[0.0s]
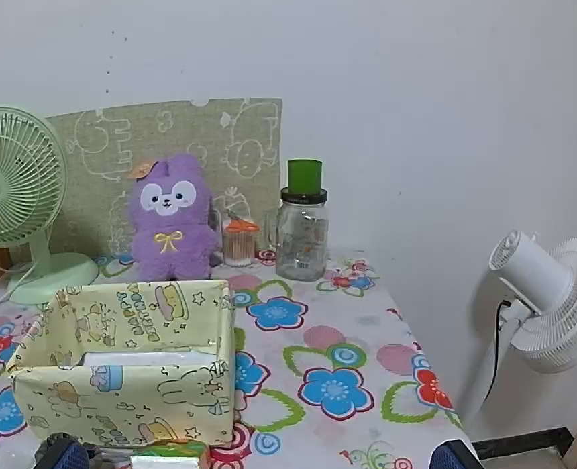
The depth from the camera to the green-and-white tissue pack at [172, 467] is 25.5 centimeters.
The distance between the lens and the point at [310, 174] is 62.0 centimeters.
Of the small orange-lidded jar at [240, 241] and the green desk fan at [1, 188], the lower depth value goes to the green desk fan.
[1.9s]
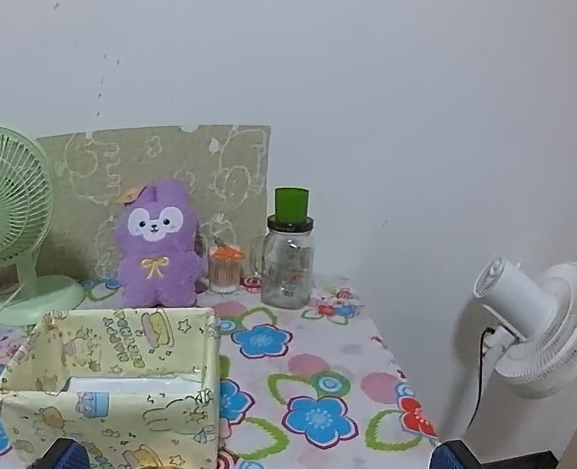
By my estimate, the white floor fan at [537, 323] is 66.6 centimeters from the camera.
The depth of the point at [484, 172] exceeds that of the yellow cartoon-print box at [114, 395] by 50.5 centimeters.
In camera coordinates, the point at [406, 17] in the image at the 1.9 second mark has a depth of 68.3 centimeters.
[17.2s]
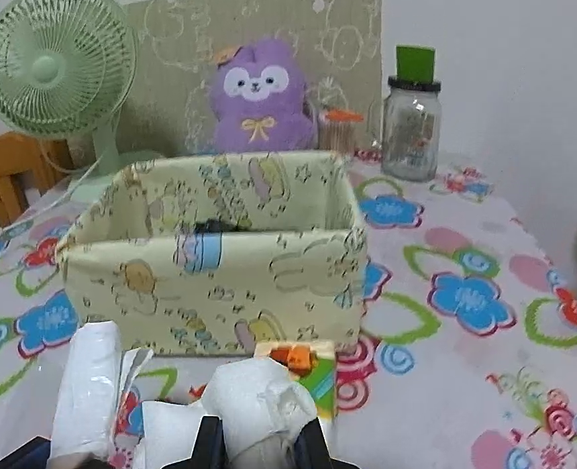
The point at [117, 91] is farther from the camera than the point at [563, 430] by 26.7 centimeters.
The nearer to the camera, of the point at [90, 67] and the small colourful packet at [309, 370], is the small colourful packet at [309, 370].
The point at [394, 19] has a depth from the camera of 58.1 centimeters.
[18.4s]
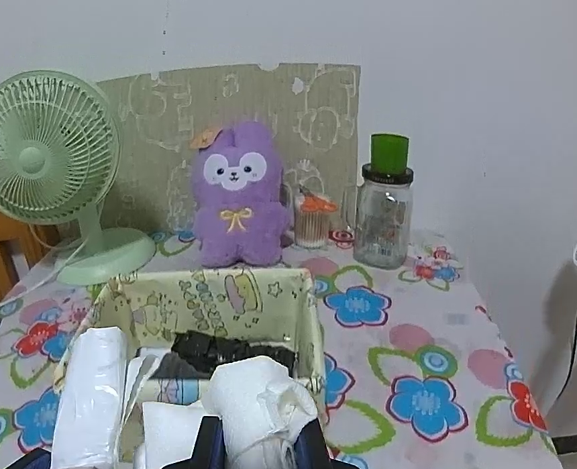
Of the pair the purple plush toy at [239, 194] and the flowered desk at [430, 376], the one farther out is the purple plush toy.
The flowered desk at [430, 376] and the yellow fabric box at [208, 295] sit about 23.9 centimeters from each other.
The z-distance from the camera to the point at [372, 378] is 38.7 centimeters.
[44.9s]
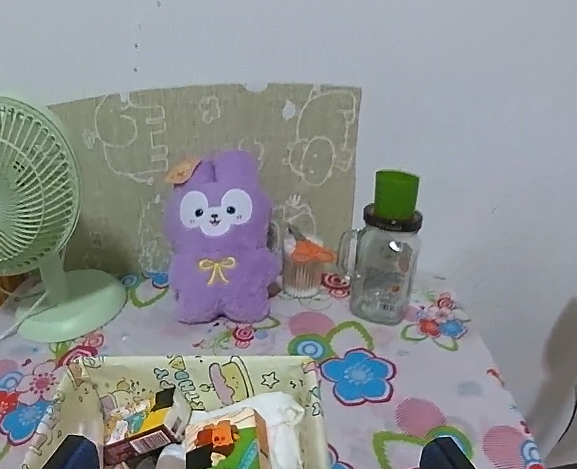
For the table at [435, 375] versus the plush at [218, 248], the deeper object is the plush.
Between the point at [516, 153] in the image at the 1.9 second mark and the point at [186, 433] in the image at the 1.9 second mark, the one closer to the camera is the point at [186, 433] in the image at the 1.9 second mark.
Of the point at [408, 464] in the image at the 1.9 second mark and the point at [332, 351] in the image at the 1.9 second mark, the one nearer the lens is the point at [408, 464] in the image at the 1.9 second mark.
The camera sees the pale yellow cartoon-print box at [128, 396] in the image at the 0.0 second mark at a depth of 29.9 centimeters.
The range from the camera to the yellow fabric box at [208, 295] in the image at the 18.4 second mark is 39.0 centimeters.
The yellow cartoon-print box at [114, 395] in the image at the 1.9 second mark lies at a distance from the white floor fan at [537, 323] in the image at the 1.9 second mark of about 71.9 centimeters.
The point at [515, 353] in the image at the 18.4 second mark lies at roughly 82.4 centimeters from the camera.
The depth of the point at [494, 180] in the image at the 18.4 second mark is 67.4 centimeters.
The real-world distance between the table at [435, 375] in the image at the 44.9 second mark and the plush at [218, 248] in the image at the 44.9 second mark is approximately 29.6 centimeters.
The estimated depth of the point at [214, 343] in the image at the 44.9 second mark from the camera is 47.2 centimeters.
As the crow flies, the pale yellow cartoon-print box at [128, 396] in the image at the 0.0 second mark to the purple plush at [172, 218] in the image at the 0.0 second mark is 37.5 centimeters.
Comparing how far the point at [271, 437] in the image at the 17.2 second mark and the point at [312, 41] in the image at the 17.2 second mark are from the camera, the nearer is the point at [271, 437] in the image at the 17.2 second mark.
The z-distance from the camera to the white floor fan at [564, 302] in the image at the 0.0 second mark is 64.0 centimeters.
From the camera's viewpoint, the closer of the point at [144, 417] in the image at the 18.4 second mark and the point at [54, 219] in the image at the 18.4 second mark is the point at [144, 417] in the image at the 18.4 second mark.
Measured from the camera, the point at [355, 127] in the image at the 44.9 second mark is 56.4 centimeters away.
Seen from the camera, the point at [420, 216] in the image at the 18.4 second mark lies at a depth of 71.0 centimeters.
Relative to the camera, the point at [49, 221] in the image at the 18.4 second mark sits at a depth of 51.2 centimeters.
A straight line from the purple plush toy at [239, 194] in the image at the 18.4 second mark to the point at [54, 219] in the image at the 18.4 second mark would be 26.4 centimeters long.
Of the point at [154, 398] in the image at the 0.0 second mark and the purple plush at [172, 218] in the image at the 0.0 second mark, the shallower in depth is the point at [154, 398] in the image at the 0.0 second mark.
